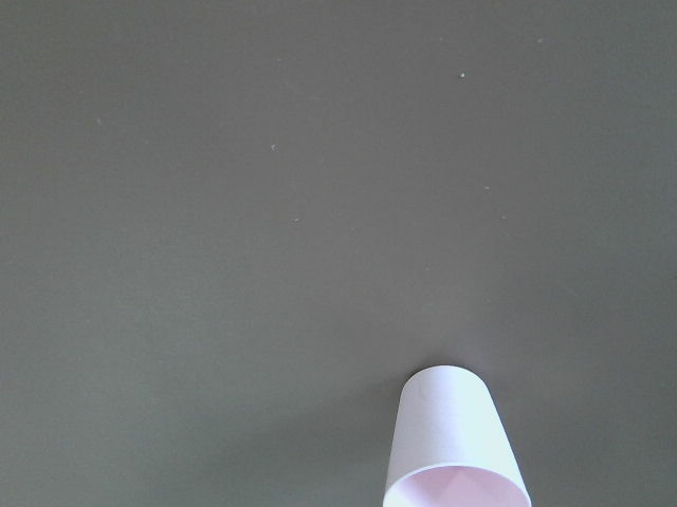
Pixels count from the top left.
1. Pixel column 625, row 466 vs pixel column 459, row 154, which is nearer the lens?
Pixel column 459, row 154
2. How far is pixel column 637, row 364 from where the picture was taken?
305 millimetres
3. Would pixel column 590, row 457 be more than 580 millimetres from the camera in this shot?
Nope
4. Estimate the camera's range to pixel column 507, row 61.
230 millimetres
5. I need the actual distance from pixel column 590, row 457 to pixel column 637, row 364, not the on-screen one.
87 millimetres
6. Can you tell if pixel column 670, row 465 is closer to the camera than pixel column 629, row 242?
Nope
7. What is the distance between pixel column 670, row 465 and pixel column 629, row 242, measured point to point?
189 millimetres
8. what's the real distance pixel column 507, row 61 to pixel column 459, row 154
48 millimetres
